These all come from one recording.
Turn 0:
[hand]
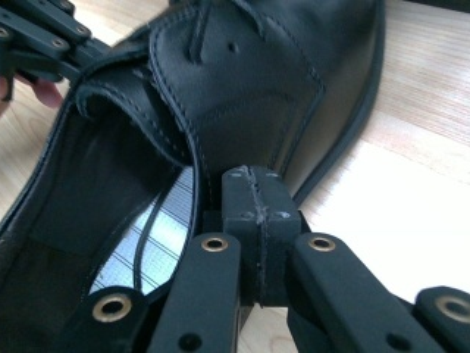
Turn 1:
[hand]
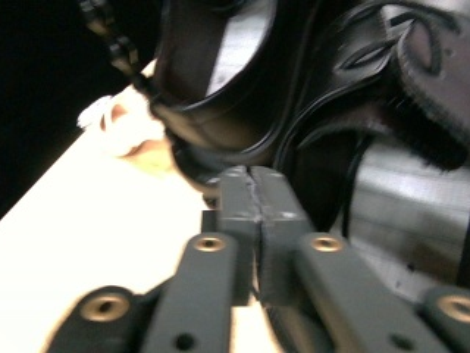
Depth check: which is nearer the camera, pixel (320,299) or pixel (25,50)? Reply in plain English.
Of pixel (320,299) and pixel (25,50), nearest the camera position is pixel (320,299).
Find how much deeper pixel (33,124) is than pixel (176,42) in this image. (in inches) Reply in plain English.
From the viewpoint, pixel (33,124) is farther than pixel (176,42) by approximately 29.6 inches.
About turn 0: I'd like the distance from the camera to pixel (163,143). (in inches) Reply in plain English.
Measured from the camera, pixel (163,143) is 3.8 inches away.
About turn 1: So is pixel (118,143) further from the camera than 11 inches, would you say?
yes
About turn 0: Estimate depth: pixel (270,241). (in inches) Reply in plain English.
Pixel (270,241) lies at roughly 3.2 inches from the camera.
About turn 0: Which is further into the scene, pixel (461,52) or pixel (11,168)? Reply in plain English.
Checking pixel (461,52) against pixel (11,168), the farther from the camera turns out to be pixel (11,168).
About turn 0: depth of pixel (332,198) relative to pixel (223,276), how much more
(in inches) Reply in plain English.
The offset in depth of pixel (332,198) relative to pixel (223,276) is 4.2 inches.
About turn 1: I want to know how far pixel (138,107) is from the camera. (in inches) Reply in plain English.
In camera coordinates, pixel (138,107) has a depth of 17.6 inches.
